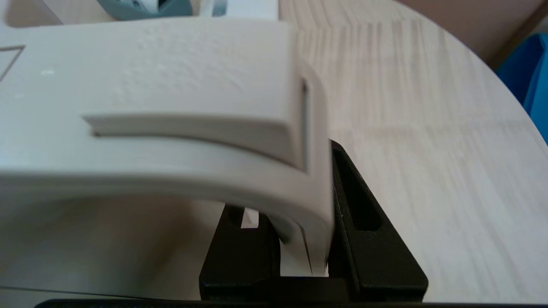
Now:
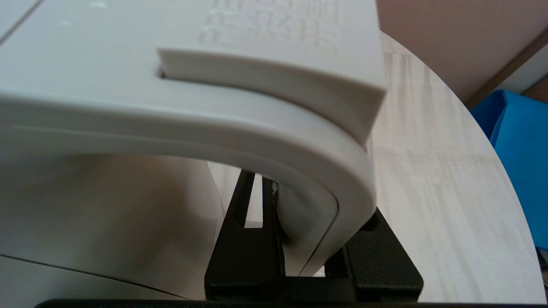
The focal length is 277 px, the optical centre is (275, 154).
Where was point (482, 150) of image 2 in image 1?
[511, 114]
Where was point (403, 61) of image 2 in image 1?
[413, 28]
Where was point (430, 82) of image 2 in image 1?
[445, 46]
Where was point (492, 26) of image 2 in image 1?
out of view
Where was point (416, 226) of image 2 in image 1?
[441, 205]
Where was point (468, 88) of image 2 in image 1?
[498, 37]
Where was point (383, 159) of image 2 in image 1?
[400, 138]
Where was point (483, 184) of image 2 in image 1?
[515, 151]
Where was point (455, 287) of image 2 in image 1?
[488, 265]
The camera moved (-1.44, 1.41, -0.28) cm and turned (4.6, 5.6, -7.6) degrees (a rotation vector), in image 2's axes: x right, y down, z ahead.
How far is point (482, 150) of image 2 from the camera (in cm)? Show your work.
In image 1: (511, 114)
Lens distortion: small
Corrected for the turn = (511, 114) rotated by (-4.6, -5.6, 7.6) degrees = (469, 166)
Shift in y = 166 - 150 = 16 px
Pixels from centre = 166 - 154 = 12 px
Depth = (focal length * move down - pixels from centre * move ahead) / shift = (277 * 1.41 - 12 * (-0.28)) / 16 = (390.57 - (-3.36)) / 16 = 393.93 / 16 = 24.6 cm
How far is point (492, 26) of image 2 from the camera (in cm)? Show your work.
In image 1: out of view, so can't triangulate
Depth by eye ~ 44.1 cm
